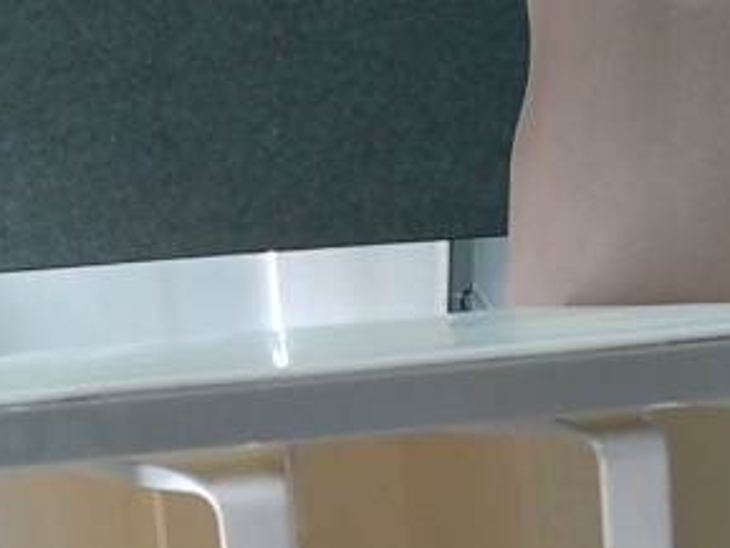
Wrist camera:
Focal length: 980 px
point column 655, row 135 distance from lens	392 millimeters.
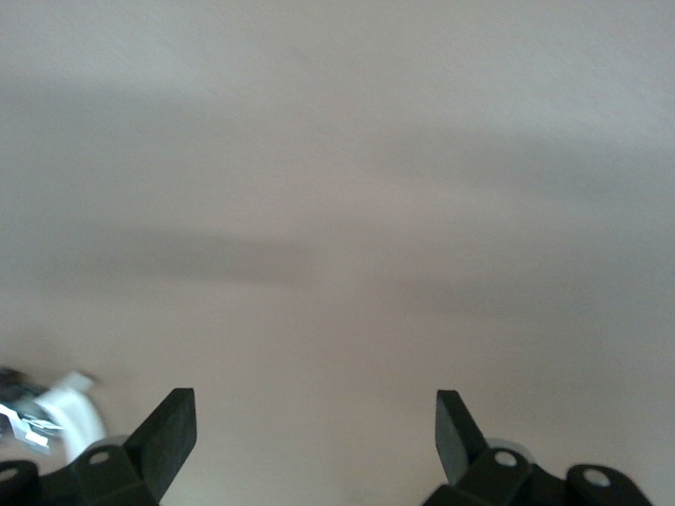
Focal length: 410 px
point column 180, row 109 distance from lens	263 millimeters.
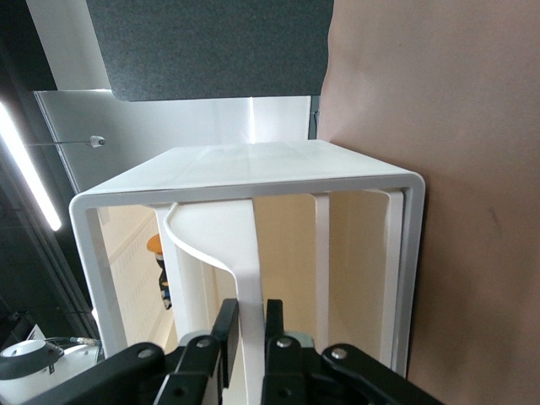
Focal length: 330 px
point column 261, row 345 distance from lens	160 millimeters.
